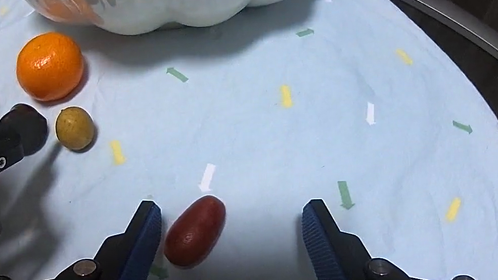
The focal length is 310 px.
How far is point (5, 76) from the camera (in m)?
0.192
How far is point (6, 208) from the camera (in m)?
0.136
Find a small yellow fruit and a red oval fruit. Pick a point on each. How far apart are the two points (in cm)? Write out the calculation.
Small yellow fruit: at (76, 131), depth: about 14.6 cm
Red oval fruit: at (194, 234), depth: about 11.8 cm
Gap across the image: about 7.6 cm
Depth gap = 14.6 - 11.8 = 2.8 cm
Straight-line distance = sqrt(gap across the image^2 + depth gap^2) = sqrt(7.6^2 + 2.8^2) = 8.1 cm
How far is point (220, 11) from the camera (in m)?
0.162
